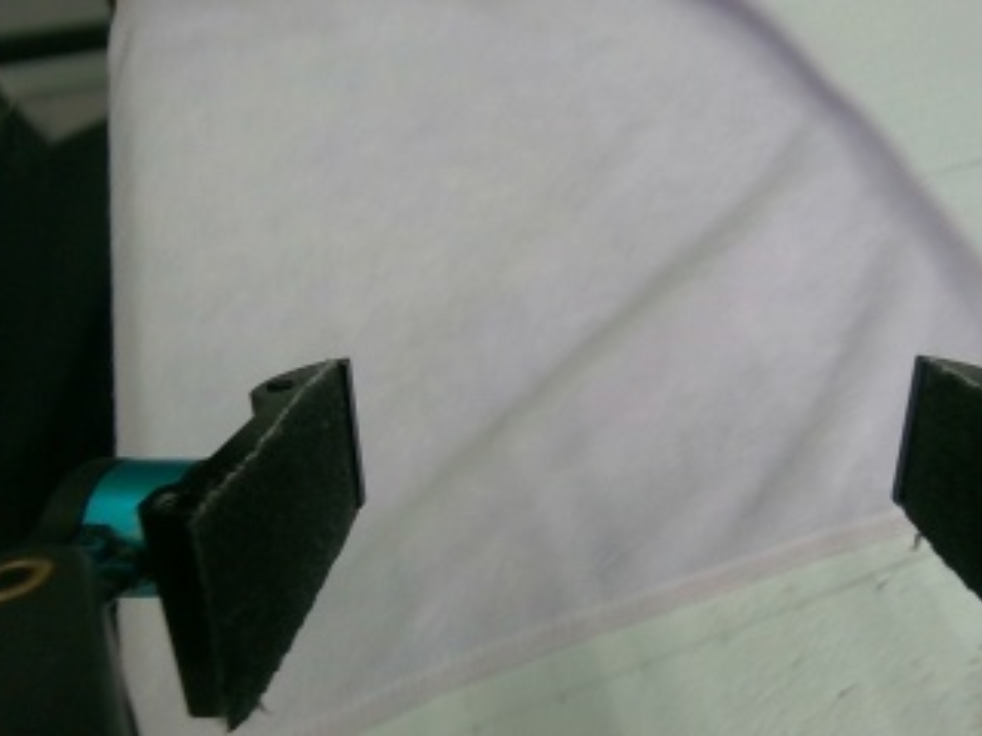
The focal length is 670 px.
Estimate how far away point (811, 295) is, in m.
0.240
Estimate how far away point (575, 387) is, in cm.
21.9
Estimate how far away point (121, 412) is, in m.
0.212
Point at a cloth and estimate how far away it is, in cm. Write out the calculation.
Location: (556, 207)
Edge pixels: (117, 413), (870, 132)
Size in the image = √((870 − 117)² + (413 − 132)²) = 804 px
Physical size ≈ 30.4 cm
Depth = focal length × physical size / size in the image = 670 × 30.4 / 804 = 25.3 cm
